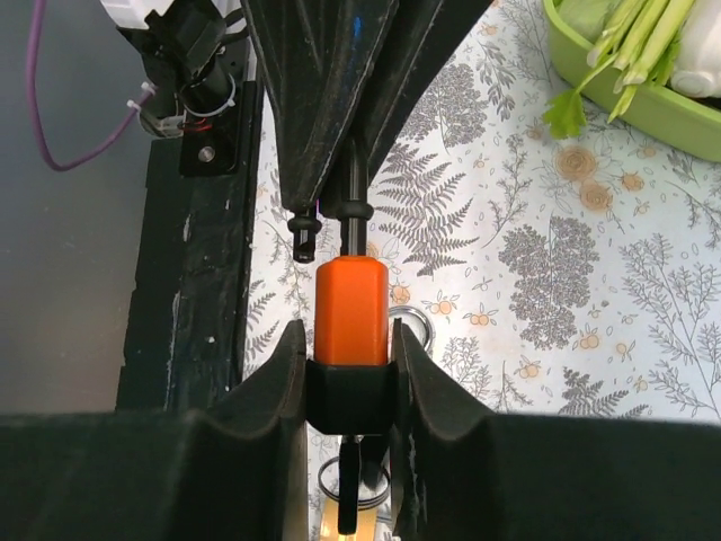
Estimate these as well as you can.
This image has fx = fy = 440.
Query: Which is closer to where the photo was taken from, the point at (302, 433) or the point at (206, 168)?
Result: the point at (302, 433)
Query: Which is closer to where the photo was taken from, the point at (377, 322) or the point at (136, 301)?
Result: the point at (377, 322)
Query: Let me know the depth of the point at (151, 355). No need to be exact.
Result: 45cm
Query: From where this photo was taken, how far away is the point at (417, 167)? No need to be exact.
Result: 47cm
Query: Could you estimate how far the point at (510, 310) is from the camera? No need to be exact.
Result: 41cm
